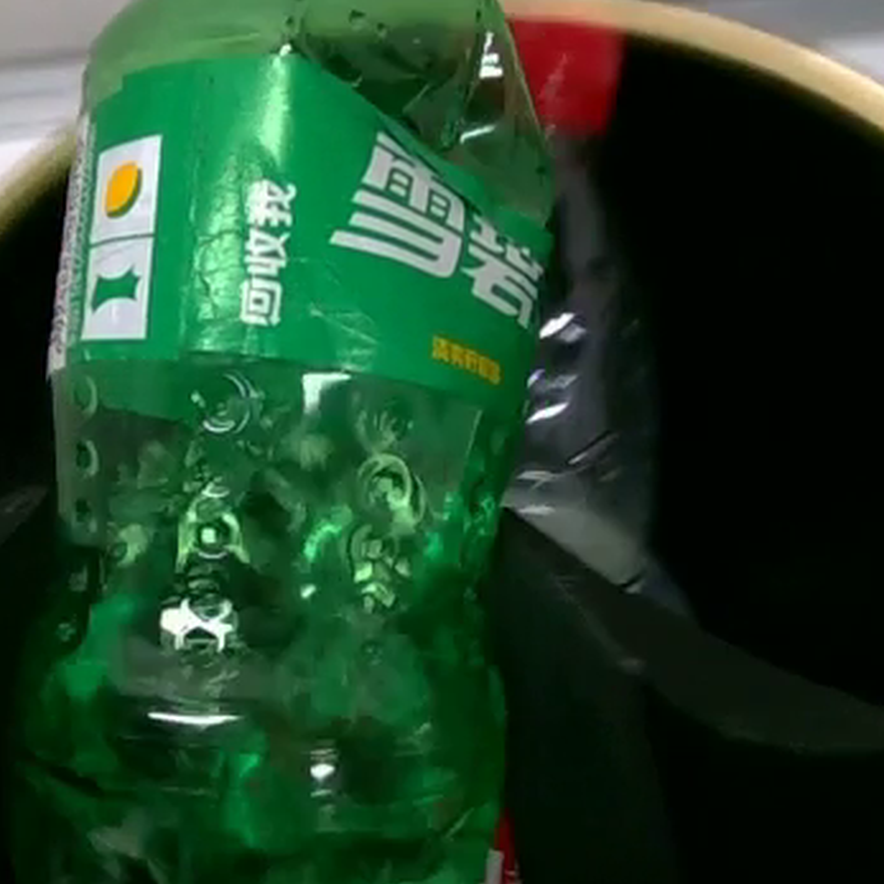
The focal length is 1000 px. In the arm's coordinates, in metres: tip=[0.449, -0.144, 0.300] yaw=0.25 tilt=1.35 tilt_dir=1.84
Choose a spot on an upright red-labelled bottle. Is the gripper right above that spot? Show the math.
Upright red-labelled bottle: pixel (582, 373)
Going straight down, the gripper lands at: (259, 521)
Gap right in the picture ≈ 0.056 m
Gap up in the picture ≈ 0.037 m
Picture right, in the arm's axes = (cos(yaw), sin(yaw)) = (cos(0.25), sin(0.25)) = (0.969, 0.247)
Picture up, in the arm's axes = (-sin(yaw), cos(yaw)) = (-0.247, 0.969)
Move = gap right * picture right + gap up * picture up = 0.056 * (0.969, 0.247) + 0.037 * (-0.247, 0.969) = (0.045, 0.050) m
New position = tip + move = (0.449, -0.144) + (0.045, 0.050) = (0.494, -0.094) m
Length of the move = sqrt(0.045^2 + 0.050^2) = 0.067 m
Lined up (within 0.02 m)? 0.067 >= 0.02, so no
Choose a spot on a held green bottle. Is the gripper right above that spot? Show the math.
Held green bottle: pixel (286, 426)
Going straight down, the gripper lands at: (259, 521)
Gap right in the picture ≈ 0.007 m
Gap up in the picture ≈ -0.001 m
Picture right, in the arm's axes = (cos(yaw), sin(yaw)) = (cos(0.25), sin(0.25)) = (0.969, 0.247)
Picture up, in the arm's axes = (-sin(yaw), cos(yaw)) = (-0.247, 0.969)
Move = gap right * picture right + gap up * picture up = 0.007 * (0.969, 0.247) + (-0.001) * (-0.247, 0.969) = (0.007, 0.001) m
New position = tip + move = (0.449, -0.144) + (0.007, 0.001) = (0.456, -0.143) m
Length of the move = sqrt(0.007^2 + 0.001^2) = 0.007 m
Lined up (within 0.02 m)? 0.007 < 0.02, so yes
